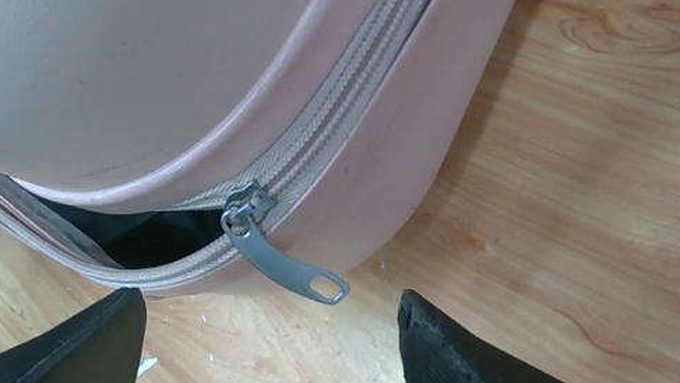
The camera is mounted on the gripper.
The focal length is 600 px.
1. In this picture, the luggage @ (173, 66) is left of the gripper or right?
I'd say left.
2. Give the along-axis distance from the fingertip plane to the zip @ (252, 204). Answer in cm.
The zip @ (252, 204) is 3.0 centimetres ahead.
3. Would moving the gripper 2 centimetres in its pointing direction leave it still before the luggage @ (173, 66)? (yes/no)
Yes.
